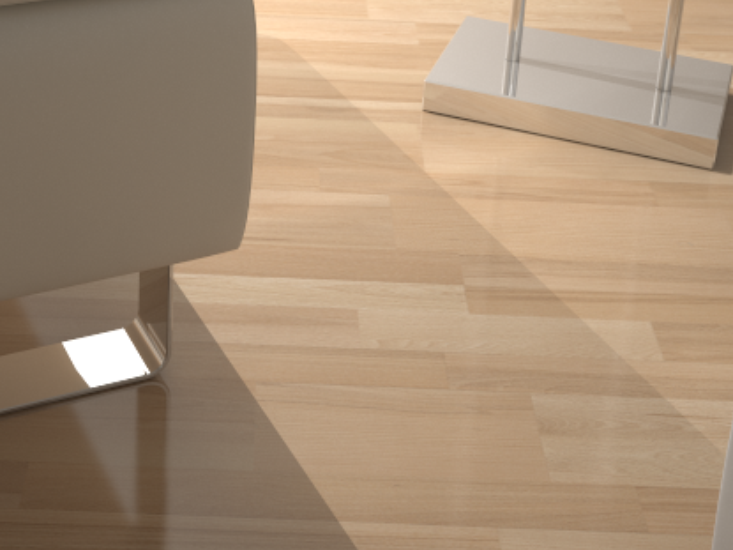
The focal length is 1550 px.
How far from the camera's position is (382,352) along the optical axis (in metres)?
1.23

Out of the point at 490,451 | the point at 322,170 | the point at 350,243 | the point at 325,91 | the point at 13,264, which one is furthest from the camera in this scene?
the point at 325,91

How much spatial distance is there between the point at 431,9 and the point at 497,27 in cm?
14

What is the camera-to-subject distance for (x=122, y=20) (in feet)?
2.82

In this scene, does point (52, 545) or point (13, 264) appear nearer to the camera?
point (13, 264)

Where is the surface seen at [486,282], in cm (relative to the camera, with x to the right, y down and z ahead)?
(10, 0, 133)

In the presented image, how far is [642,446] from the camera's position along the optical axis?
117 cm

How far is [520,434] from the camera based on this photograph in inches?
46.0

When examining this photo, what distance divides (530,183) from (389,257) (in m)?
0.20

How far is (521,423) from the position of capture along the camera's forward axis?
118 cm

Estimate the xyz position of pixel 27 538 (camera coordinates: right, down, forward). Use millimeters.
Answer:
(-217, 163, 1041)

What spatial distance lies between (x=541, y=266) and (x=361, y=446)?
290 millimetres

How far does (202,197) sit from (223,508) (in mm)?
237

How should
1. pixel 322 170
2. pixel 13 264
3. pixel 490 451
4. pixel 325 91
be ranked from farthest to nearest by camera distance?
pixel 325 91 → pixel 322 170 → pixel 490 451 → pixel 13 264

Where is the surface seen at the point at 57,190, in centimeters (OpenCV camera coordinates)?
(-18, -5, 89)

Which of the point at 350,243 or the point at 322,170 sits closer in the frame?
the point at 350,243

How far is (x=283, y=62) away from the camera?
5.42ft

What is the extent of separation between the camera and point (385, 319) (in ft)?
4.17

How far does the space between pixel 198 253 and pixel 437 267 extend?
0.40 metres

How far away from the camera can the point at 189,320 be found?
49.2 inches

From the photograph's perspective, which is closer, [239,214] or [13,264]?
[13,264]

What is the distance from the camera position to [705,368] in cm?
125

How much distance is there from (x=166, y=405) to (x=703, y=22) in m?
0.94
